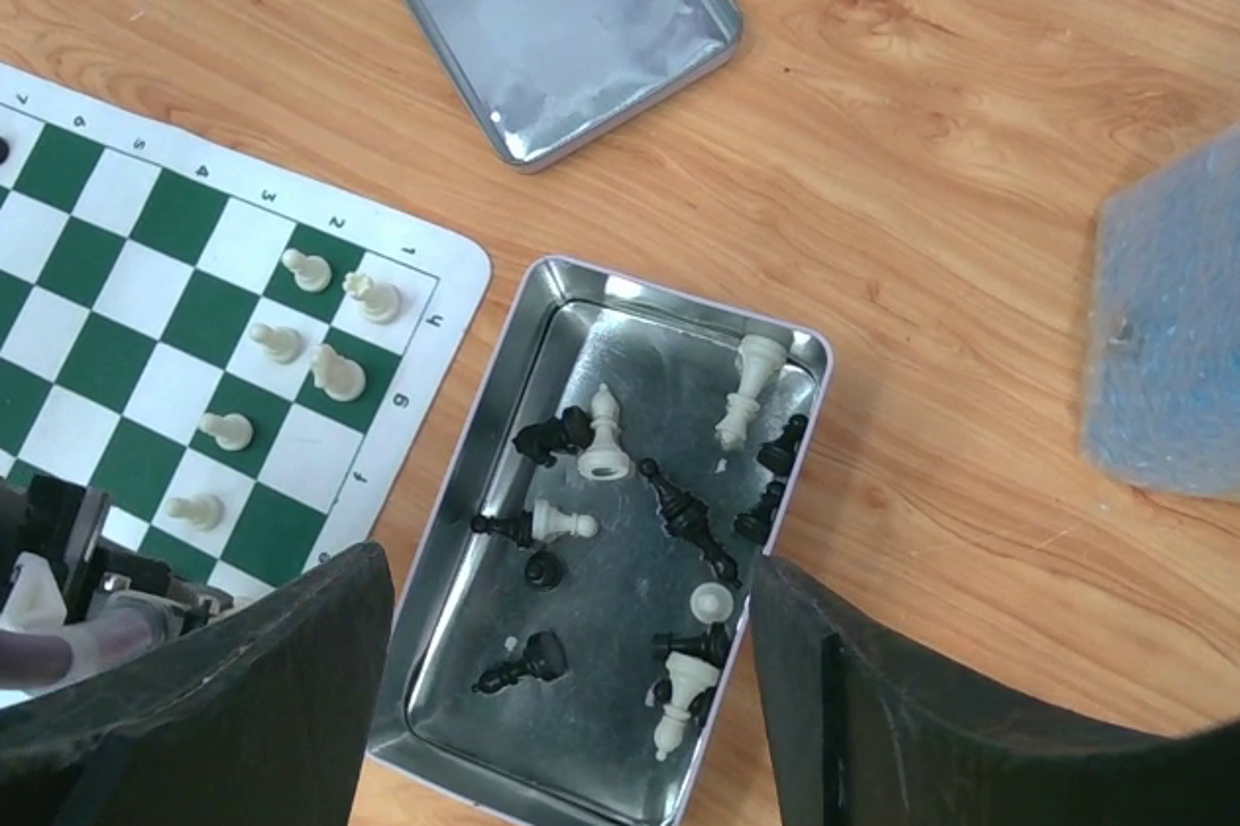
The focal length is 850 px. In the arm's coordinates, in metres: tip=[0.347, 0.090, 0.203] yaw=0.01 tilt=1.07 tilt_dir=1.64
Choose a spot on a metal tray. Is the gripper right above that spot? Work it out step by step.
Metal tray: at (537, 750)
Going straight down, the gripper lands at: (643, 601)
Error right in the picture: about -0.042 m
Error up in the picture: about -0.057 m
Picture right, in the arm's axes = (cos(yaw), sin(yaw)) = (cos(0.01), sin(0.01)) = (1.000, 0.010)
Picture up, in the arm's axes = (-sin(yaw), cos(yaw)) = (-0.010, 1.000)
Move = error right * picture right + error up * picture up = -0.042 * (1.000, 0.010) + (-0.057) * (-0.010, 1.000) = (-0.041, -0.057) m
New position = tip + move = (0.347, 0.090) + (-0.041, -0.057) = (0.306, 0.033) m
Length of the move = sqrt((-0.041)^2 + (-0.057)^2) = 0.070 m
Lined up (within 0.02 m)? 0.070 >= 0.02, so no
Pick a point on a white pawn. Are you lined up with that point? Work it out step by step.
White pawn: at (606, 465)
Going straight down, the gripper lands at: (643, 601)
Error right in the picture: about -0.011 m
Error up in the picture: about 0.051 m
Picture right, in the arm's axes = (cos(yaw), sin(yaw)) = (cos(0.01), sin(0.01)) = (1.000, 0.010)
Picture up, in the arm's axes = (-sin(yaw), cos(yaw)) = (-0.010, 1.000)
Move = error right * picture right + error up * picture up = -0.011 * (1.000, 0.010) + 0.051 * (-0.010, 1.000) = (-0.012, 0.051) m
New position = tip + move = (0.347, 0.090) + (-0.012, 0.051) = (0.335, 0.141) m
Length of the move = sqrt((-0.012)^2 + 0.051^2) = 0.052 m
Lined up (within 0.02 m)? 0.052 >= 0.02, so no
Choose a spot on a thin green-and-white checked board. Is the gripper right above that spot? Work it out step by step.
Thin green-and-white checked board: at (38, 347)
Going straight down, the gripper lands at: (643, 601)
Error right in the picture: about -0.279 m
Error up in the picture: about 0.118 m
Picture right, in the arm's axes = (cos(yaw), sin(yaw)) = (cos(0.01), sin(0.01)) = (1.000, 0.010)
Picture up, in the arm's axes = (-sin(yaw), cos(yaw)) = (-0.010, 1.000)
Move = error right * picture right + error up * picture up = -0.279 * (1.000, 0.010) + 0.118 * (-0.010, 1.000) = (-0.280, 0.115) m
New position = tip + move = (0.347, 0.090) + (-0.280, 0.115) = (0.067, 0.205) m
Length of the move = sqrt((-0.280)^2 + 0.115^2) = 0.303 m
Lined up (within 0.02 m)? 0.303 >= 0.02, so no
